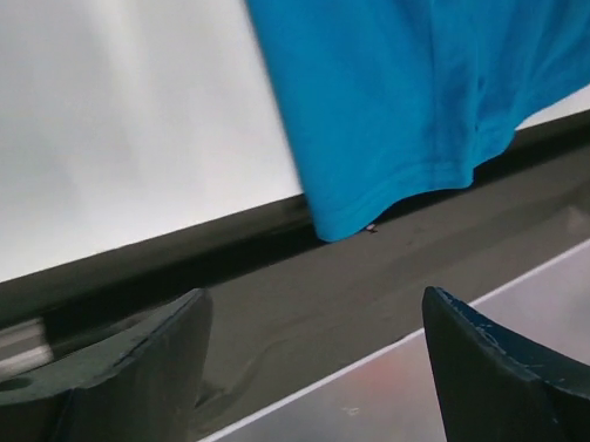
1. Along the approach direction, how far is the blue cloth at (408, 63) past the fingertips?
117 millimeters
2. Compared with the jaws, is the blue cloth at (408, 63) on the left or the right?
Right
